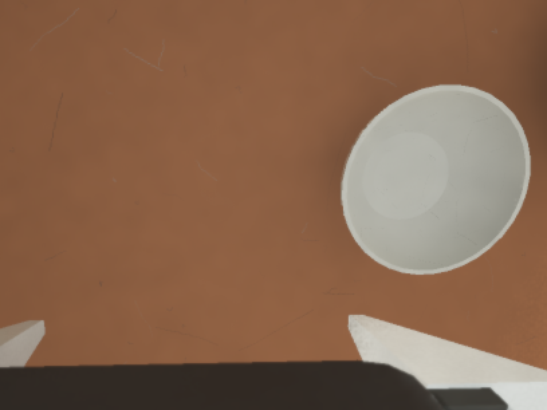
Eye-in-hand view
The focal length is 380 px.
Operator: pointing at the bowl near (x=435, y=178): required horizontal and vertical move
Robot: Right by 16.1 cm, then up by 2.8 cm
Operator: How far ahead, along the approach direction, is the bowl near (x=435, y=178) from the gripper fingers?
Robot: 16.0 cm
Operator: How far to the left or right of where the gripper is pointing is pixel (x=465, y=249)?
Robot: Right by 17.0 cm
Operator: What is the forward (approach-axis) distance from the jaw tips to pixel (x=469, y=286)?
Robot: 16.7 cm
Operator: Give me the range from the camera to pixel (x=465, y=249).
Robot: 25.5 cm
